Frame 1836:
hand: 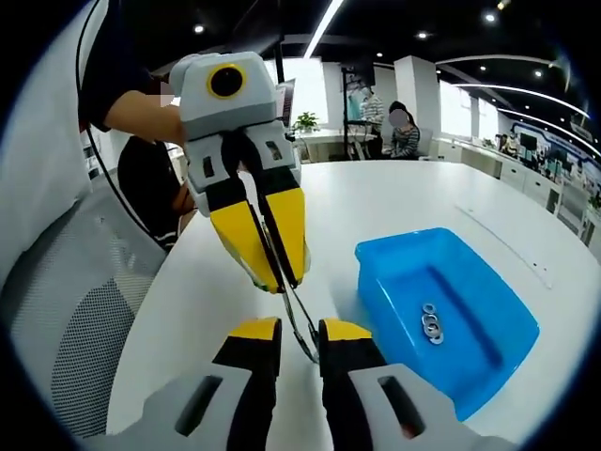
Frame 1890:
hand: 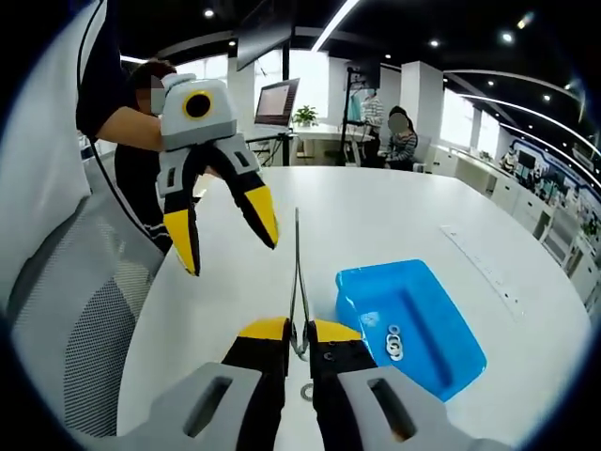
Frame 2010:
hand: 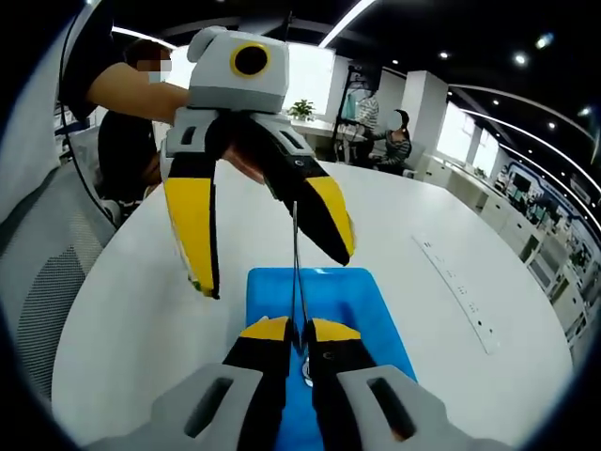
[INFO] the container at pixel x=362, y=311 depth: 19 centimetres
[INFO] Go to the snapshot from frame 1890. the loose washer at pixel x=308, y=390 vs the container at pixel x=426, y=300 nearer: The loose washer
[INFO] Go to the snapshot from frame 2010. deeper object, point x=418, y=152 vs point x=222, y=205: Point x=418, y=152
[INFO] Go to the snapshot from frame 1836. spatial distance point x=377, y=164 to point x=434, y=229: 55 centimetres
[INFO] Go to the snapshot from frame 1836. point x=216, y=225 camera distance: 9 centimetres
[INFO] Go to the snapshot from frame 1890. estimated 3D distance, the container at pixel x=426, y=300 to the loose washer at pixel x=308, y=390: 17 centimetres
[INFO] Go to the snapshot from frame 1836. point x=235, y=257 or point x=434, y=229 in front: Point x=235, y=257
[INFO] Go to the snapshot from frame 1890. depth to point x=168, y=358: 14 centimetres
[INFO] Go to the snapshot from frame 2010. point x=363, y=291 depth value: 19 centimetres
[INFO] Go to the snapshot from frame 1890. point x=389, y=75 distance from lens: 321 centimetres
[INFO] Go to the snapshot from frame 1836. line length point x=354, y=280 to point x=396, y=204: 23 centimetres
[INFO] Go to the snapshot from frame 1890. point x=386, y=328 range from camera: 19 centimetres
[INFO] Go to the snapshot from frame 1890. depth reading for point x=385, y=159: 208 centimetres
